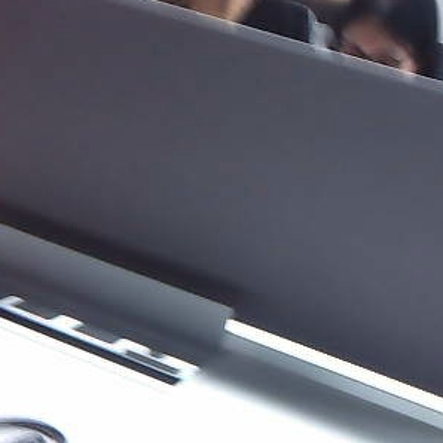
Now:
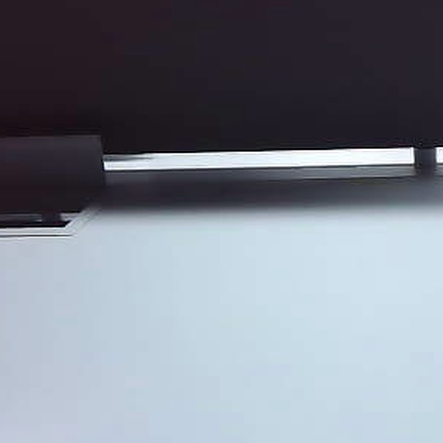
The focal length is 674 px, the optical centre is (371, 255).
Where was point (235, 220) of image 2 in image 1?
[315, 434]
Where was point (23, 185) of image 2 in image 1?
[152, 320]
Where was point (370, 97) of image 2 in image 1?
out of view
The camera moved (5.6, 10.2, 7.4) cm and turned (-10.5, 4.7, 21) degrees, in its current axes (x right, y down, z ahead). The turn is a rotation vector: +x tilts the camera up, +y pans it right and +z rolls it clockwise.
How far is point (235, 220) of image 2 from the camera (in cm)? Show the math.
In image 1: (315, 434)
Lens distortion: small
With the camera's turn undone = (315, 434) rotated by (10.5, -4.7, -21) degrees = (307, 328)
Disparity in y = 328 - 220 = 108 px
Pixels from centre = 328 - 255 = 73 px
Depth = (focal length * move down - pixels from centre * move ahead) / disparity = (674 * 10.2 - 73 * 7.4) / 108 = (6874.8 - 540.2) / 108 = 6334.6 / 108 = 58.7 cm
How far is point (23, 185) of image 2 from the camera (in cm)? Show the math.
In image 1: (152, 320)
Lens distortion: small
With the camera's turn undone = (152, 320) rotated by (10.5, -4.7, -21) degrees = (110, 285)
Disparity in y = 285 - 185 = 100 px
Pixels from centre = 285 - 255 = 30 px
Depth = (focal length * move down - pixels from centre * move ahead) / disparity = (674 * 10.2 - 30 * 7.4) / 100 = (6874.8 - 222) / 100 = 6652.8 / 100 = 66.5 cm
